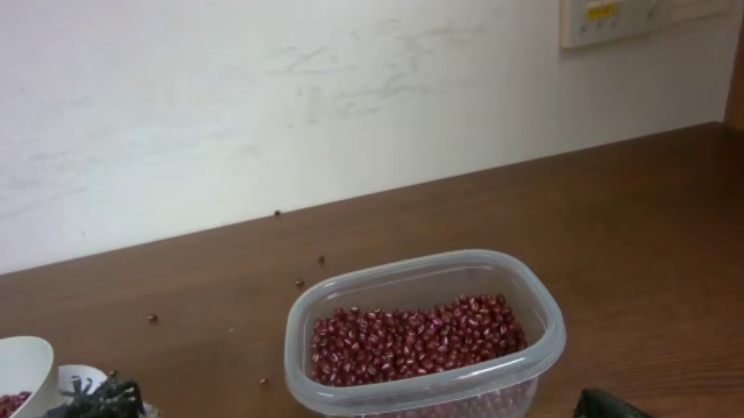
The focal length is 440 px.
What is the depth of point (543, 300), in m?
0.257
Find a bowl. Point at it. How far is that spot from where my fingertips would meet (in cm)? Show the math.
Where the fingertips would meet: at (361, 406), depth ≈ 9.5 cm
Bowl: at (455, 403), depth ≈ 24.3 cm
Forward = object depth − fingertip depth = 24.3 − 9.5 = 14.8 cm
Right of the fingertips ≈ 5.2 cm
Down from the fingertips ≈ 5.3 cm
Straight-line distance = √(forward² + right² + down²) = √(14.8² + 5.2² + 5.3²) = 16.6 cm
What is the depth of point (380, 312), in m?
0.319
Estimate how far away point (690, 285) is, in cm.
35.2
